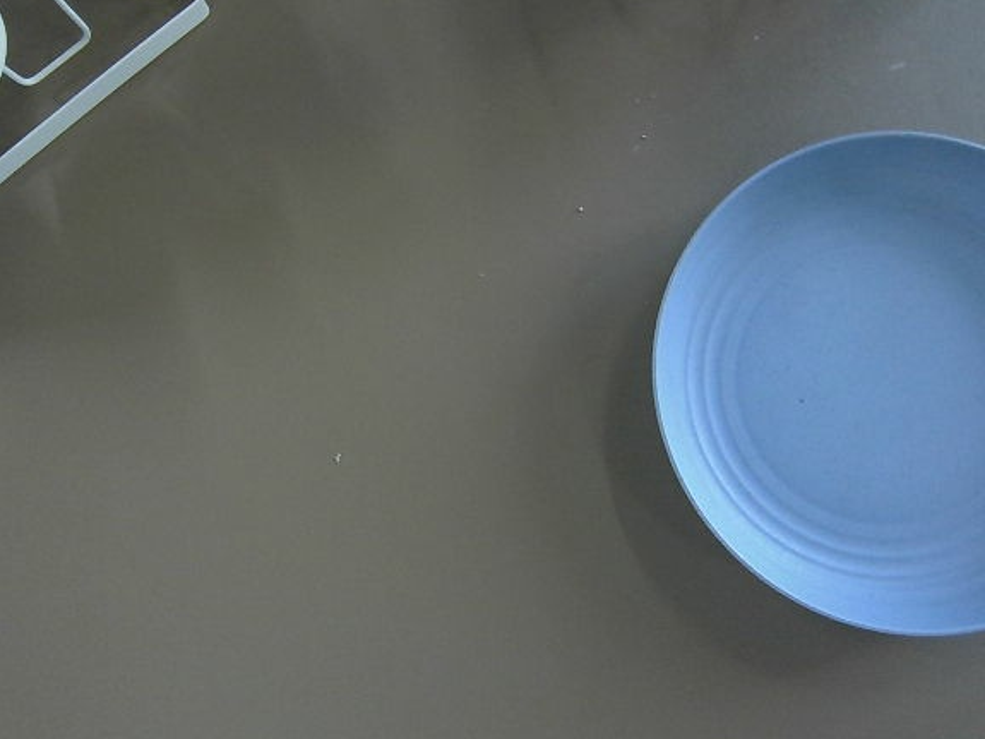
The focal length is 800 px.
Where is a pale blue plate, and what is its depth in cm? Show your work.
Location: (848, 388)
Opposite edges: (817, 144), (817, 612)
Size in pixels = 612 - 144 = 468 px
Physical size ≈ 21.1 cm
Distance from the camera = focal length * physical size / size in pixels = 800 * 21.1 / 468 = 36.1 cm
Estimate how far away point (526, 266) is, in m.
0.394
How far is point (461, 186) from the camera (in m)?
0.400
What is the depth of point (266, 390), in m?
0.392
